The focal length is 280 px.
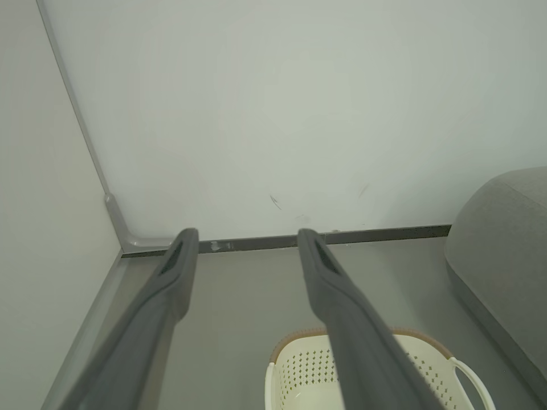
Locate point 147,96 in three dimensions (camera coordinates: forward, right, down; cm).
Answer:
(69.4, -32.4, -28.0)

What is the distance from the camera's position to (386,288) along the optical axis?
792 millimetres

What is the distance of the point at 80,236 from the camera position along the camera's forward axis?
0.66 meters

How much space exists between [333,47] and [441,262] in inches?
26.93

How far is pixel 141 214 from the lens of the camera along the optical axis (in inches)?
34.14

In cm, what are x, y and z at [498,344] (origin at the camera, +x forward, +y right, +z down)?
(59.9, 46.6, 29.0)

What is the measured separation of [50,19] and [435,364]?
1.06 meters

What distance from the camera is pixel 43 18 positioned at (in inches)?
22.48

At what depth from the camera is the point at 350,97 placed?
0.73m

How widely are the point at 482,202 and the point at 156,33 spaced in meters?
0.82

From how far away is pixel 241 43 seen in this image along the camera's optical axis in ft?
2.14

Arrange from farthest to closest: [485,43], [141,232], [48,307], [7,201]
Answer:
1. [141,232]
2. [485,43]
3. [48,307]
4. [7,201]

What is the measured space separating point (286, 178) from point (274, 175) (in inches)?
1.54

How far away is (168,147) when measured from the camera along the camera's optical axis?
2.513 ft

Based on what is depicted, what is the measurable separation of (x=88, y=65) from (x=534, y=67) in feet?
3.71

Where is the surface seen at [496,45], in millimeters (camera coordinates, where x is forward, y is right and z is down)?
(692, 548, -394)

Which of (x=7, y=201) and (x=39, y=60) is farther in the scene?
(x=39, y=60)

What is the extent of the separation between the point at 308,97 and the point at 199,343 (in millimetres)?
670

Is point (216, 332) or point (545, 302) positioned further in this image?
point (216, 332)

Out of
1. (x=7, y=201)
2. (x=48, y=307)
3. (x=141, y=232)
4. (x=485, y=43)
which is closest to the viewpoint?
(x=7, y=201)

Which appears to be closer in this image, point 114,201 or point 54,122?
point 54,122

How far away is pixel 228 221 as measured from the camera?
907mm

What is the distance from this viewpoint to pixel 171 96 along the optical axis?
2.295 ft
